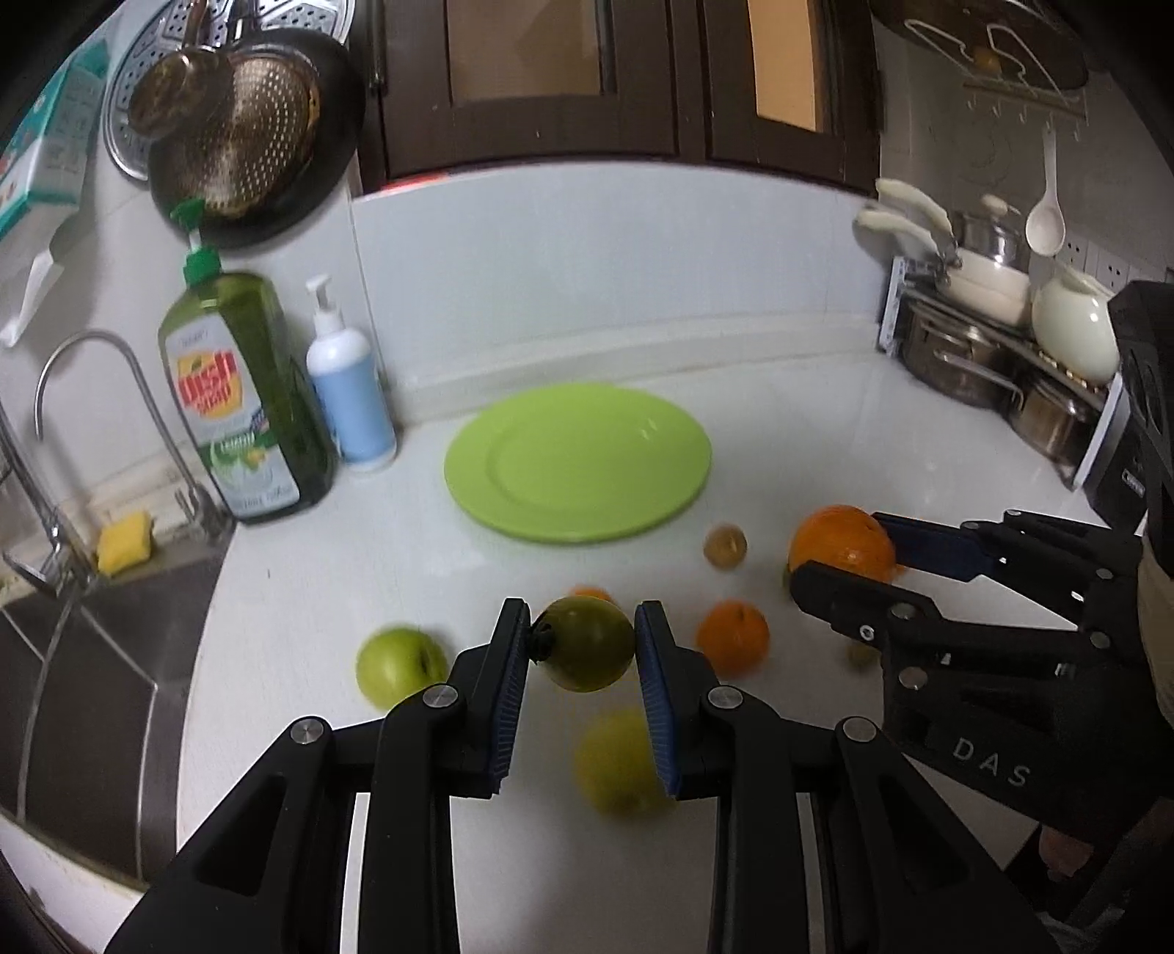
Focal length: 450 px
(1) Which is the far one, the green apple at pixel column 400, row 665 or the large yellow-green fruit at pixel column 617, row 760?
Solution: The green apple
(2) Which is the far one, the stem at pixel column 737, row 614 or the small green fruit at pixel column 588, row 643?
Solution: The stem
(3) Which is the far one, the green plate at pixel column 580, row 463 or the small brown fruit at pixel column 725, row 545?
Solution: The green plate
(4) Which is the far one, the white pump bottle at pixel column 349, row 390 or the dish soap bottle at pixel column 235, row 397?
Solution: The white pump bottle
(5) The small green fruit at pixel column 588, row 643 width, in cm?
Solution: Approx. 2.7 centimetres
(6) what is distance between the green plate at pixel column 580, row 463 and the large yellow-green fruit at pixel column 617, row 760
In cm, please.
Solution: Approx. 26.0 centimetres
